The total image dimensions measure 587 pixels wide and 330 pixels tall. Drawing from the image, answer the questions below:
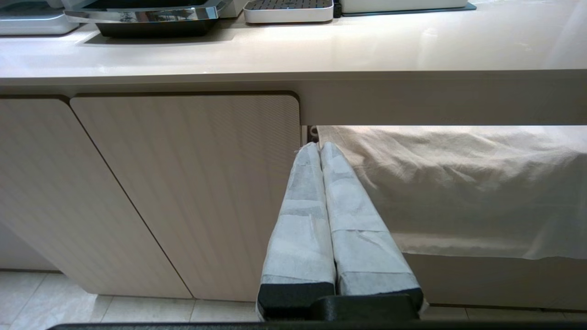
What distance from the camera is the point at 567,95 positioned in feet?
1.53

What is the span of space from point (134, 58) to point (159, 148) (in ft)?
0.55

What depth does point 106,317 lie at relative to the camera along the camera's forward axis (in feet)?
3.54

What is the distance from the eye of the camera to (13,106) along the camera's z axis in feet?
1.76

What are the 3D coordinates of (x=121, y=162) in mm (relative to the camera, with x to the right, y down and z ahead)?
(-360, -11, 616)

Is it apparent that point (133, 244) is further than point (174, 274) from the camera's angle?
No

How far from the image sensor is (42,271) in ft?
4.09

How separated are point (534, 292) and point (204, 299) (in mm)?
1123

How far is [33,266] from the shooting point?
1257mm

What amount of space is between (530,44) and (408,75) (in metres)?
0.24

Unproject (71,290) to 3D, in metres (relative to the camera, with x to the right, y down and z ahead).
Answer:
(-0.890, 0.489, 1.175)

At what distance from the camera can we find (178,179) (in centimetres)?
64.0

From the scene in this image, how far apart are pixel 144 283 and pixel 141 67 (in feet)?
2.75

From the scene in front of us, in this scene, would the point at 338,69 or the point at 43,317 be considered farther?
the point at 43,317

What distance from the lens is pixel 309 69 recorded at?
1.538 ft

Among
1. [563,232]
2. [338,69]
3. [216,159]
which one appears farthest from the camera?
[563,232]

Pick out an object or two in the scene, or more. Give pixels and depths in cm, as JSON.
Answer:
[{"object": "draped cloth", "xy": [459, 183], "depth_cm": 76.1}, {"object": "cabinet door", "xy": [183, 192], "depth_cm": 66.9}]

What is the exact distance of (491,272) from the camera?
870 millimetres
